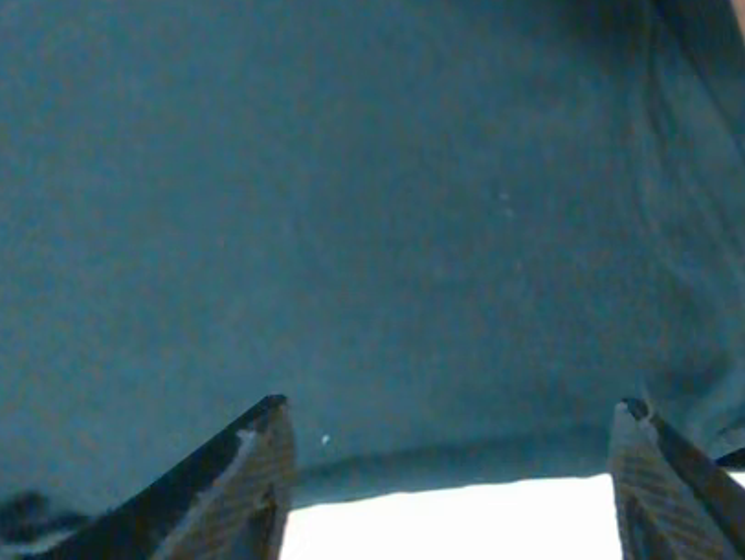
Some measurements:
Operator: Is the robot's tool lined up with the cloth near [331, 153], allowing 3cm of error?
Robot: no
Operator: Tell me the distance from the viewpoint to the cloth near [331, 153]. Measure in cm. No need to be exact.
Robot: 22cm
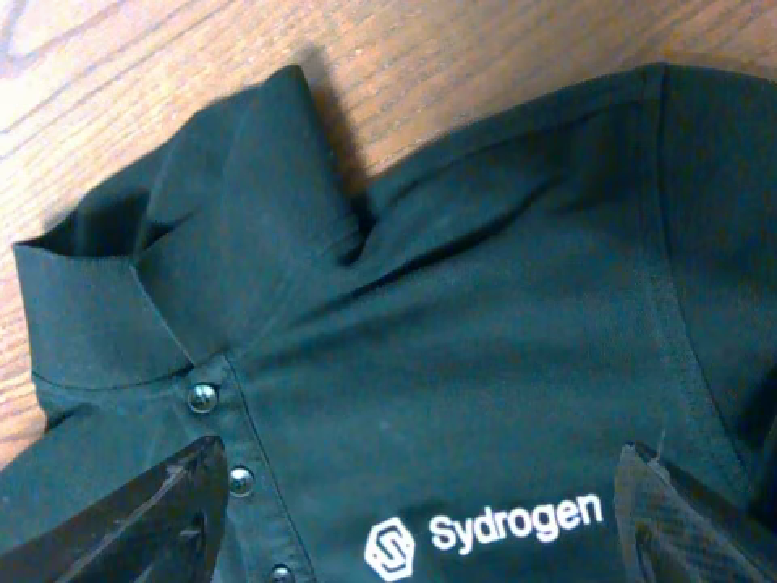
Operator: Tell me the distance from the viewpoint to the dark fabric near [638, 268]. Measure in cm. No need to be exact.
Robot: 17cm
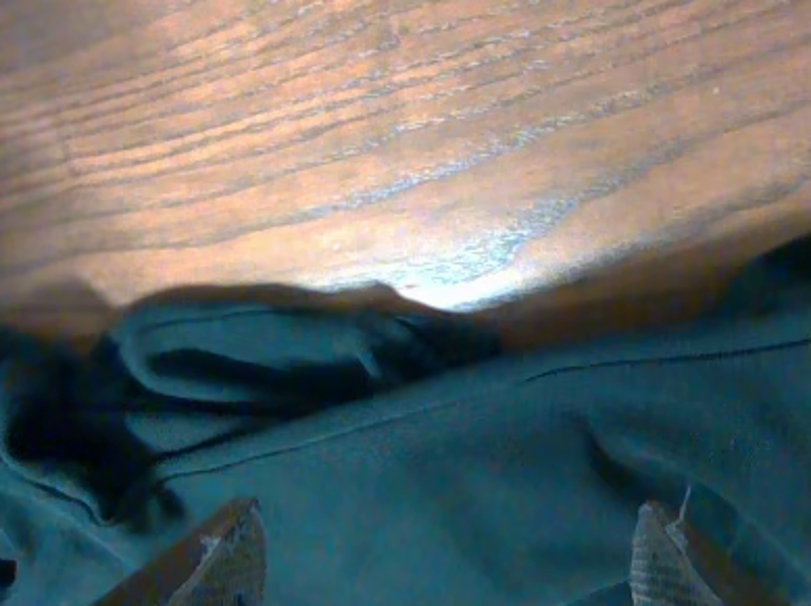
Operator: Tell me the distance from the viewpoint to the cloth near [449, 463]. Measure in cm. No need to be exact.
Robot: 25cm
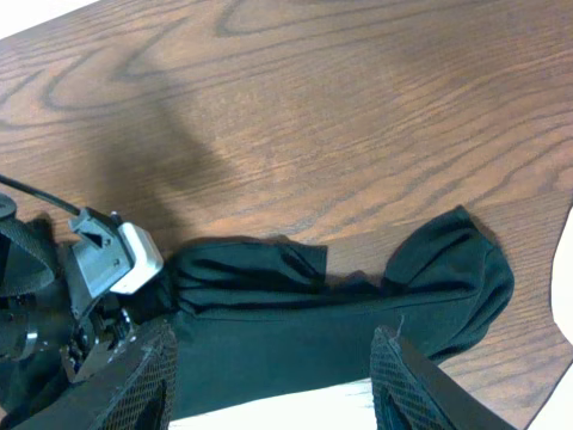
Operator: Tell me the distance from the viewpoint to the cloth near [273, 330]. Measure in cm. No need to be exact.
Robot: 39cm
